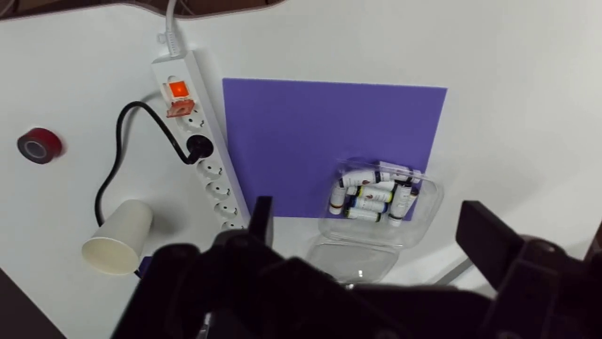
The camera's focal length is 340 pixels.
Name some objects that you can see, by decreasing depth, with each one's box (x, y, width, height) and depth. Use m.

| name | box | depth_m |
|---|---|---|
| clear plastic container | [306, 161, 138, 122] | 0.693 |
| small paint tube | [344, 208, 38, 14] | 0.612 |
| small paint tube | [349, 196, 39, 17] | 0.598 |
| small paint tube | [389, 182, 23, 37] | 0.595 |
| small paint tube | [329, 185, 18, 30] | 0.586 |
| small paint tube | [347, 186, 46, 17] | 0.580 |
| small paint tube | [366, 181, 30, 10] | 0.574 |
| small paint tube | [378, 161, 34, 21] | 0.562 |
| white paper cup | [82, 200, 70, 75] | 0.559 |
| purple sheet | [223, 79, 224, 139] | 0.557 |
| small paint tube | [339, 170, 52, 17] | 0.554 |
| red tape roll | [17, 128, 45, 36] | 0.530 |
| white power strip | [151, 51, 98, 179] | 0.467 |

